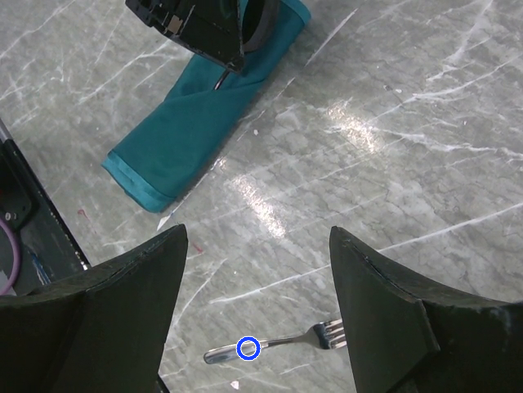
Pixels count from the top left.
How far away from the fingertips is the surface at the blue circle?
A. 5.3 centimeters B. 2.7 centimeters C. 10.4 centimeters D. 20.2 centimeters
D
